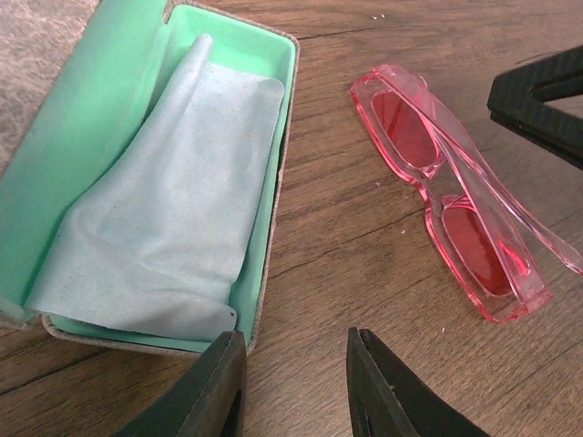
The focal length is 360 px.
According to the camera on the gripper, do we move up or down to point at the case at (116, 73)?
up
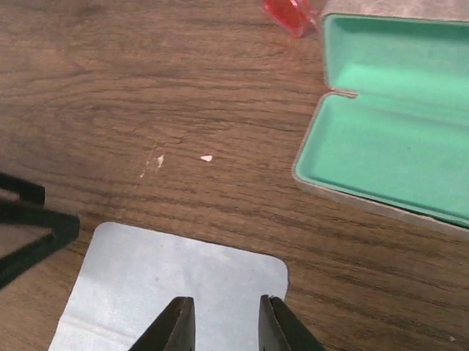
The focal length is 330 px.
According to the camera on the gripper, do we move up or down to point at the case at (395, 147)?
up
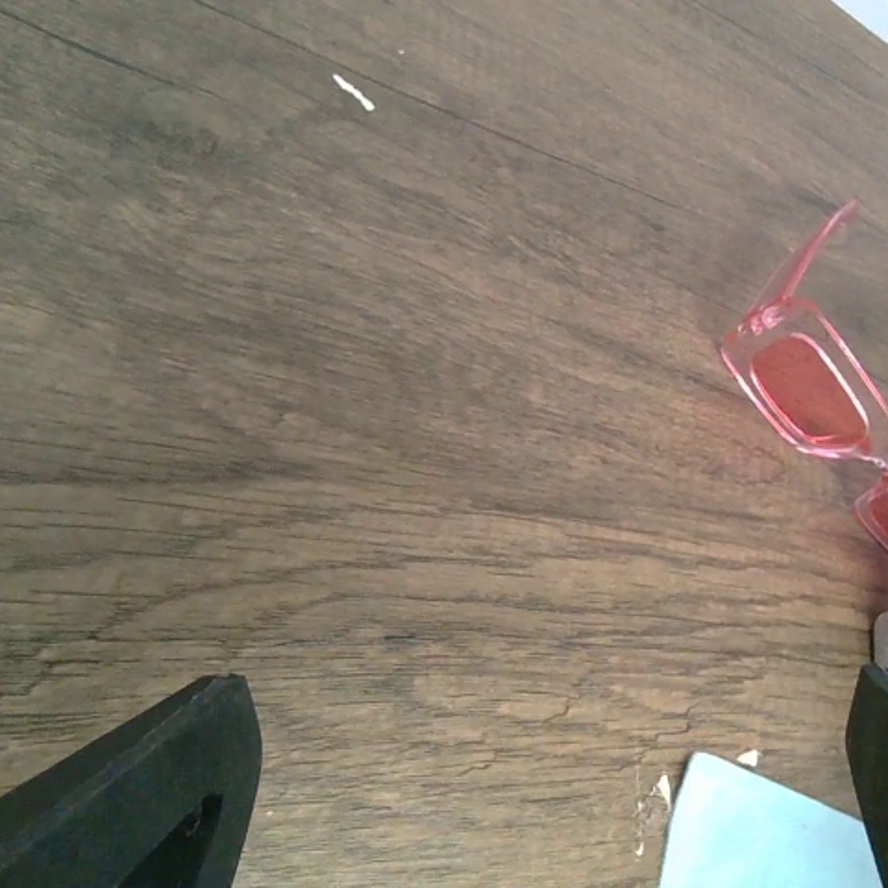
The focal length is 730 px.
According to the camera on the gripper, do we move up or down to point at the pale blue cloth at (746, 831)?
down
